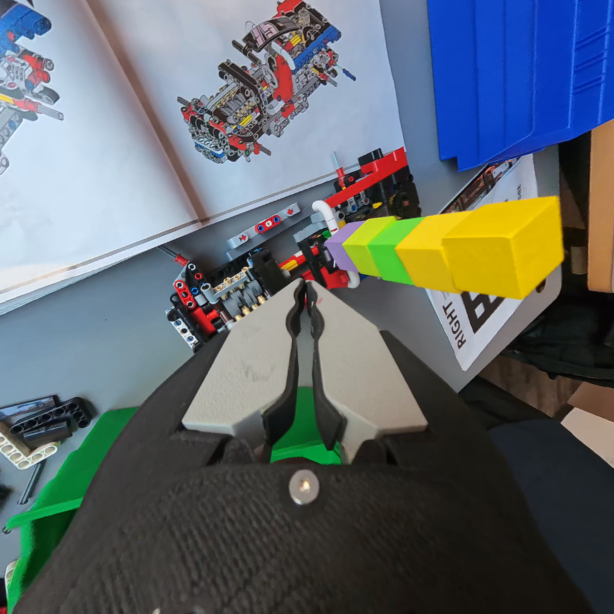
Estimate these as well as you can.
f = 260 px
estimated depth of the desk near x=83, y=349: 194 mm.
the brick-built model near x=252, y=289 z-depth: 210 mm.
viewer distance to the spot at x=34, y=128: 138 mm.
the spot at x=591, y=60 depth estimate: 308 mm.
